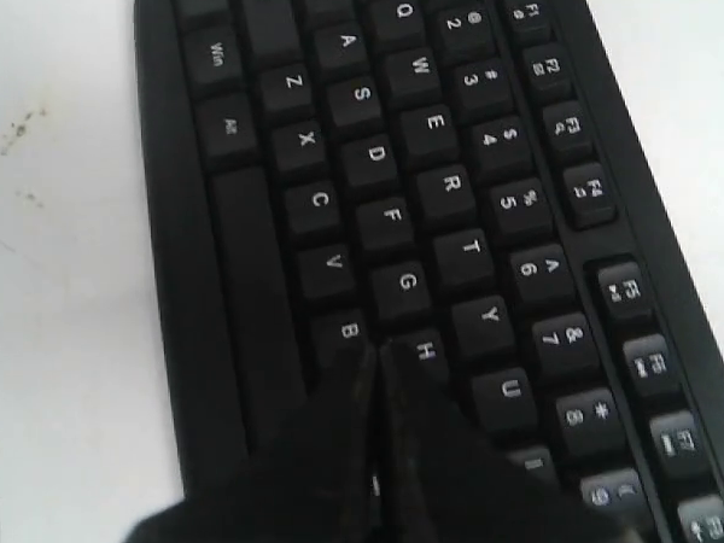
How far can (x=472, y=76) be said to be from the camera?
17.3cm

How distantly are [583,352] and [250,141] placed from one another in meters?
0.110

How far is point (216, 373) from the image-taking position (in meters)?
0.164

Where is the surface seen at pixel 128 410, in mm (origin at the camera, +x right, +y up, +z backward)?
(-69, -41, -179)

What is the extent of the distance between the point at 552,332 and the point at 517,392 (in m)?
0.018

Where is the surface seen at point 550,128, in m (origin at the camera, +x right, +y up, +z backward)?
(0.054, 0.041, -0.168)

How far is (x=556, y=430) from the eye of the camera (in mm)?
151

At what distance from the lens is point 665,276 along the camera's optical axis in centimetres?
16.0

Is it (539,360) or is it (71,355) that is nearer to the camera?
(539,360)

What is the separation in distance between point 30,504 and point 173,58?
5.46 inches

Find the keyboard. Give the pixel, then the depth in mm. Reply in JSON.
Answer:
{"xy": [383, 165], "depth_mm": 170}

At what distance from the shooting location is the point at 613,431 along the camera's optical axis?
150 millimetres

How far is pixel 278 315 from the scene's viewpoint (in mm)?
164

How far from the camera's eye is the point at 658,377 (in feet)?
0.498

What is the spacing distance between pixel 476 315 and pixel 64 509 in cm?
12.9

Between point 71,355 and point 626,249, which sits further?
point 71,355

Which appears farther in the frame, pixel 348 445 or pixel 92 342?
pixel 92 342

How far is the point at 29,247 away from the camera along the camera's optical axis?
7.58 inches
